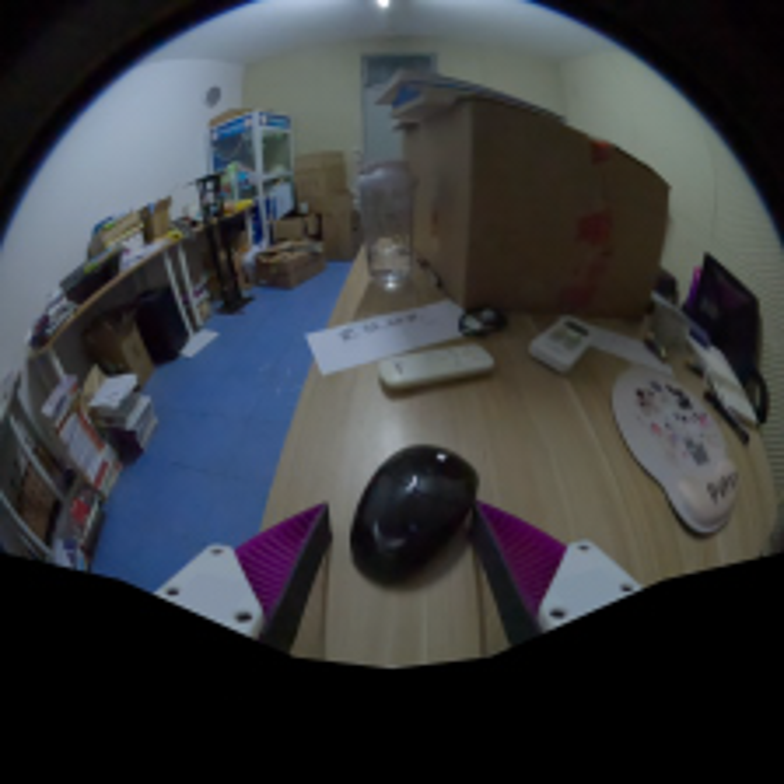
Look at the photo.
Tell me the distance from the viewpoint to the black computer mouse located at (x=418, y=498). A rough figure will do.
159 mm

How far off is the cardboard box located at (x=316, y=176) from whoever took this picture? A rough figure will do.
2415 mm

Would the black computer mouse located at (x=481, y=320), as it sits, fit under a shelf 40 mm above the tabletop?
yes

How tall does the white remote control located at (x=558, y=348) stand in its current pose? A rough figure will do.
19 mm

